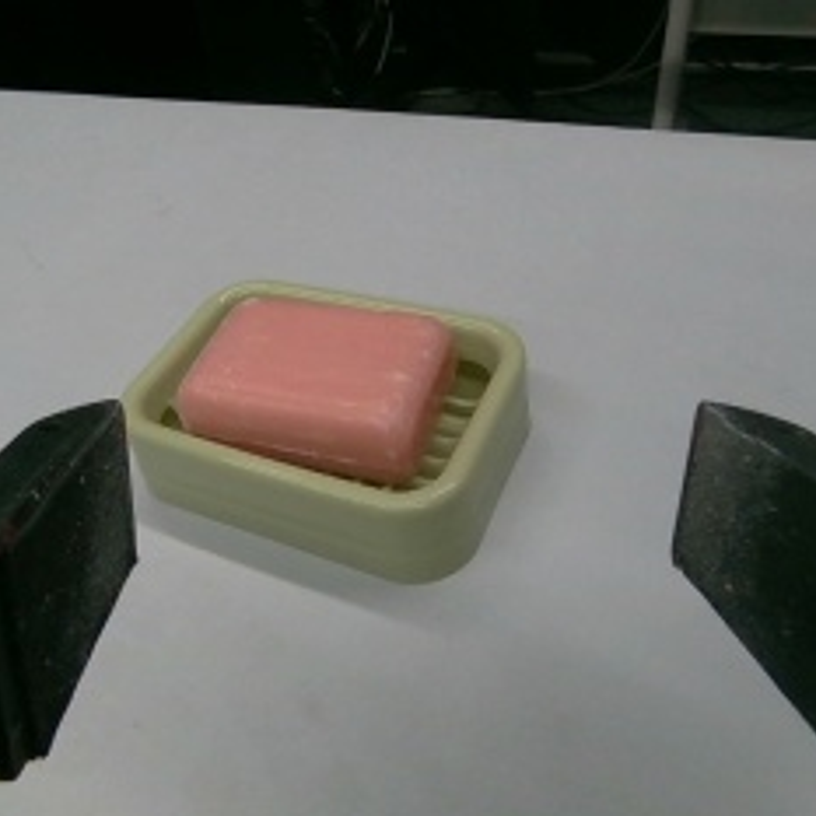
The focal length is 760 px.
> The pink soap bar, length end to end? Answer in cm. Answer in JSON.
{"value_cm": 7.4}
